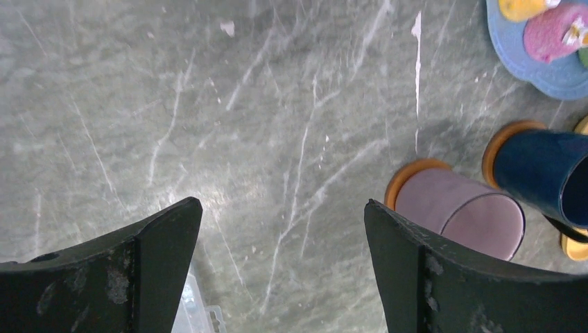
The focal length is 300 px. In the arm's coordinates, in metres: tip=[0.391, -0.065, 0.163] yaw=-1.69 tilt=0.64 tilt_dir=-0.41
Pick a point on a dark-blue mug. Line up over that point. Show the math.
Dark-blue mug: pixel (535, 161)
Going straight down, the gripper lands at: (255, 143)
Error right in the picture: about 0.275 m
Error up in the picture: about -0.014 m
Picture right, in the arm's axes = (cos(yaw), sin(yaw)) = (cos(-1.69), sin(-1.69)) = (-0.119, -0.993)
Picture up, in the arm's axes = (-sin(yaw), cos(yaw)) = (0.993, -0.119)
Move = error right * picture right + error up * picture up = 0.275 * (-0.119, -0.993) + (-0.014) * (0.993, -0.119) = (-0.047, -0.271) m
Target = tip + move = (0.391, -0.065) + (-0.047, -0.271) = (0.344, -0.336) m
Length of the move = sqrt((-0.047)^2 + (-0.271)^2) = 0.275 m
Lined up before the move (within 0.02 m)? 0.275 >= 0.02, so no
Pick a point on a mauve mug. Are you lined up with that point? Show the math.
Mauve mug: pixel (448, 202)
Going straight down, the gripper lands at: (255, 143)
Error right in the picture: about 0.164 m
Error up in the picture: about -0.044 m
Picture right, in the arm's axes = (cos(yaw), sin(yaw)) = (cos(-1.69), sin(-1.69)) = (-0.119, -0.993)
Picture up, in the arm's axes = (-sin(yaw), cos(yaw)) = (0.993, -0.119)
Move = error right * picture right + error up * picture up = 0.164 * (-0.119, -0.993) + (-0.044) * (0.993, -0.119) = (-0.063, -0.158) m
Target = tip + move = (0.391, -0.065) + (-0.063, -0.158) = (0.328, -0.223) m
Length of the move = sqrt((-0.063)^2 + (-0.158)^2) = 0.170 m
Lined up (within 0.02 m)? 0.170 >= 0.02, so no
